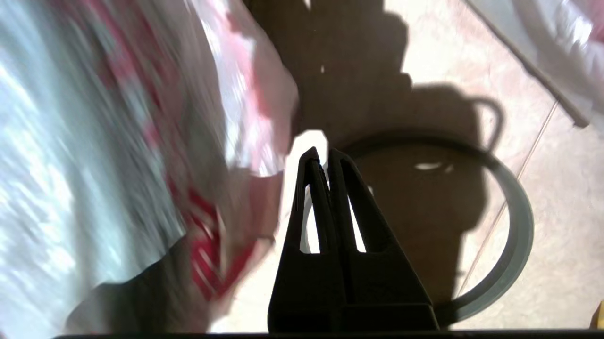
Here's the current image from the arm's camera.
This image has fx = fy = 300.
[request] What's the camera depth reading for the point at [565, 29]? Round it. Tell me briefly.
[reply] Looks like 19 cm.
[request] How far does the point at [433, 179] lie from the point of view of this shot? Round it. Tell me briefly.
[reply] Depth: 32 cm.
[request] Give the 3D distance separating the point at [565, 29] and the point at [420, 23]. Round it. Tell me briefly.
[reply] Estimated: 11 cm.
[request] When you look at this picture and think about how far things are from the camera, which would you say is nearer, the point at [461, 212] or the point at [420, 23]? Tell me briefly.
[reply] The point at [420, 23] is the nearer one.
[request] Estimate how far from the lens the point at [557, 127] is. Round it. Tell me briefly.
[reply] It's 29 cm away.
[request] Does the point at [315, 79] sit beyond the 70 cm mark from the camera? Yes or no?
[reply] no
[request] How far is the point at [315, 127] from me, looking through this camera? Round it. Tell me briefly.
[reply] Roughly 32 cm from the viewpoint.
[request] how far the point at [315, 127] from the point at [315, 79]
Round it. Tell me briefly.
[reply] 5 cm or so.
